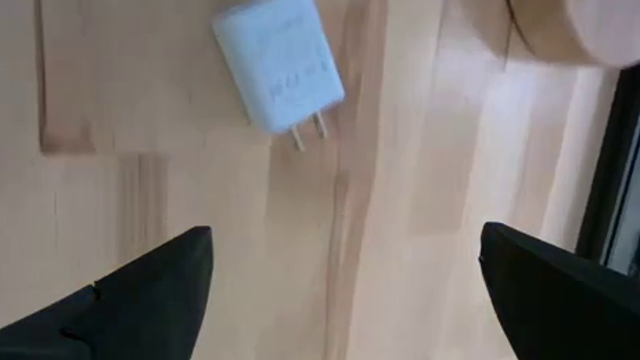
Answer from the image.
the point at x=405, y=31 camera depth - 218 mm.
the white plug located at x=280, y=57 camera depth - 164 mm.
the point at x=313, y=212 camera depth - 219 mm.
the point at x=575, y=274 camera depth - 78 mm.
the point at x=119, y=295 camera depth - 70 mm.
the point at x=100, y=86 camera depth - 157 mm.
